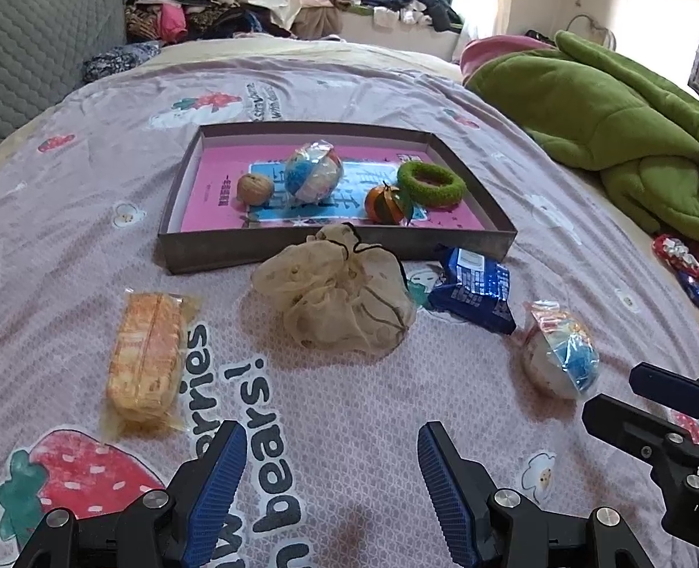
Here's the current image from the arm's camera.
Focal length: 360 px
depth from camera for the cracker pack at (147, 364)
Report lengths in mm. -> About 162 mm.
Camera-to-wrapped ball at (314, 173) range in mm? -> About 289 mm.
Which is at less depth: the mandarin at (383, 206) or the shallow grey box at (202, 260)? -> The shallow grey box.
